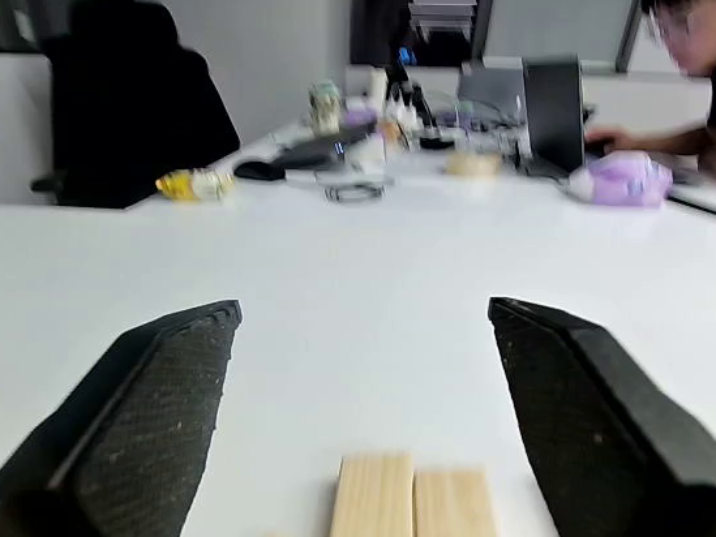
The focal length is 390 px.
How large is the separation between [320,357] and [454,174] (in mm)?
633

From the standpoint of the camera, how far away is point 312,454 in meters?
0.215

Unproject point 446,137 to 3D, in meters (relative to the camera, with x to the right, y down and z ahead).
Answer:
(0.250, -0.369, 1.137)

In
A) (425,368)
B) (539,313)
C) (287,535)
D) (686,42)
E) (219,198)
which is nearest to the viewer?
(539,313)

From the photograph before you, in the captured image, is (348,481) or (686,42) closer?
(348,481)

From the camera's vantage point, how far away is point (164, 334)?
0.069 m

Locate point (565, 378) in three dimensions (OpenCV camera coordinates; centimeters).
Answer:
(3.5, 1.9, 6.7)

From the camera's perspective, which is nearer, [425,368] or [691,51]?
[425,368]

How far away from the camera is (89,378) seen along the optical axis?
0.060m

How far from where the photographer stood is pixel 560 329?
0.071 meters

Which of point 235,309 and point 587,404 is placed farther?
point 235,309

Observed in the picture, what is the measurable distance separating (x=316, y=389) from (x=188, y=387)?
196 millimetres

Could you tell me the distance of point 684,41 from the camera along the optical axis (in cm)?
81.2

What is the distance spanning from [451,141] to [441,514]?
1049 mm

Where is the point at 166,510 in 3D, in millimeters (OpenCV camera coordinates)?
(-32, 40, 64)

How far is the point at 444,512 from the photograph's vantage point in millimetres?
170

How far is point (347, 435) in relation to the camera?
22.6cm

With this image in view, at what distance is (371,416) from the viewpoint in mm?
240

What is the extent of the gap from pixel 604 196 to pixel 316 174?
504 millimetres

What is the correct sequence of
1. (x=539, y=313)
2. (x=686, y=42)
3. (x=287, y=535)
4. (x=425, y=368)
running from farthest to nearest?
1. (x=686, y=42)
2. (x=425, y=368)
3. (x=287, y=535)
4. (x=539, y=313)

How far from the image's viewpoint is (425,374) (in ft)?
0.899

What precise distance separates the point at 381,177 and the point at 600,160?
0.371 m

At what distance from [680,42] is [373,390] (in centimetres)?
100.9
